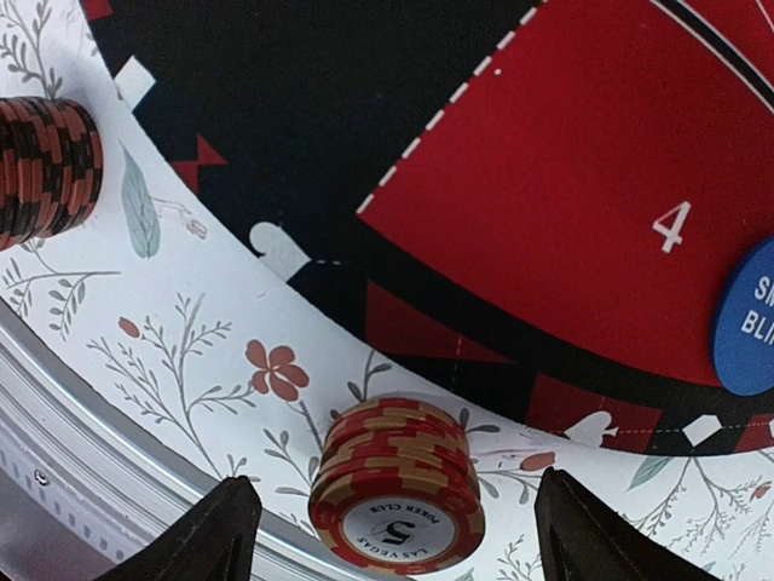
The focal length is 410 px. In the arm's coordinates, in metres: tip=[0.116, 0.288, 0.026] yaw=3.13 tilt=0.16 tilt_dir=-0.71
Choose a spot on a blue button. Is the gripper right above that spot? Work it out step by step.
Blue button: at (743, 341)
Where the gripper would land: (394, 499)
Error right in the image ≈ 0.095 m
Error up in the image ≈ 0.037 m
Image right, in the arm's axes = (cos(yaw), sin(yaw)) = (cos(3.13), sin(3.13)) = (-1.000, 0.012)
Image up, in the arm's axes = (-sin(yaw), cos(yaw)) = (-0.012, -1.000)
Move = error right × image right + error up × image up = 0.095 × (-1.000, 0.012) + 0.037 × (-0.012, -1.000) = (-0.095, -0.036) m
Target = tip + move = (0.116, 0.288) + (-0.095, -0.036) = (0.021, 0.252) m
Distance to move = √((-0.095)² + (-0.036)²) = 0.102 m
Lined up (within 0.02 m)? 0.102 ≥ 0.02, so no
